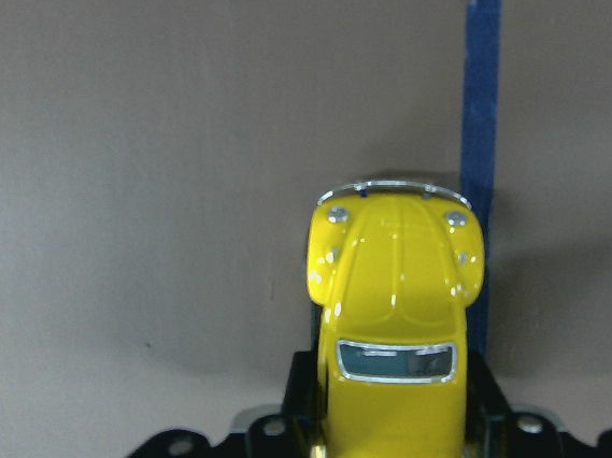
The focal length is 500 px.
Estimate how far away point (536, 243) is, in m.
0.16
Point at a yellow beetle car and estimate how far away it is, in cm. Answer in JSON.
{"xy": [395, 263], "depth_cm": 12.7}
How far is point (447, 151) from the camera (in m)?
0.15
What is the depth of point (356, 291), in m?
0.13
